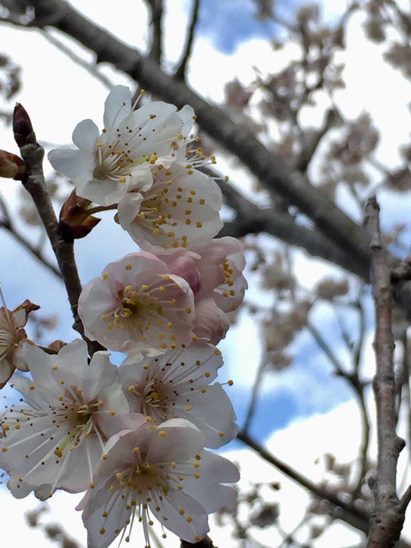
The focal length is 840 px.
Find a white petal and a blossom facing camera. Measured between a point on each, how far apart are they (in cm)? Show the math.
White petal: at (73, 164), depth ≈ 17.4 cm
Blossom facing camera: at (123, 147), depth ≈ 19.0 cm
Difference across the image ≈ 1.0 cm
Depth difference = 19.0 - 17.4 = 1.6 cm
Distance = √(difference across the image² + depth difference²) = √(1.0² + 1.6²) = 1.9 cm
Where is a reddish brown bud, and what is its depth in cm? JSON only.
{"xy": [76, 218], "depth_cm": 17.4}
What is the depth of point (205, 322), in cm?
16.7
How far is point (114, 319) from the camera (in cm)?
16.8
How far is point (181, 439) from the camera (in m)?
0.162
